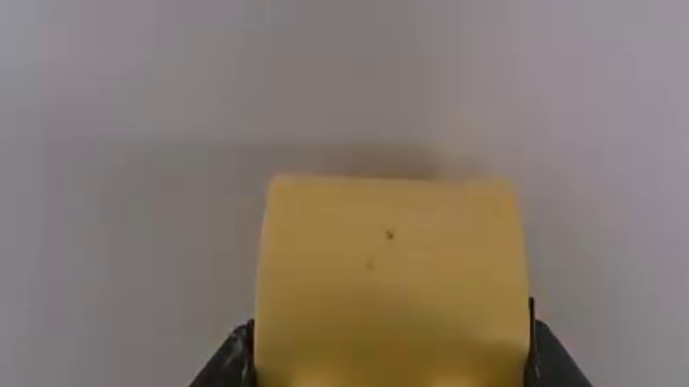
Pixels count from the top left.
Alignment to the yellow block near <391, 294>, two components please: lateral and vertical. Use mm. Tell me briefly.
Translate 2 millimeters to the right and 17 millimeters up.
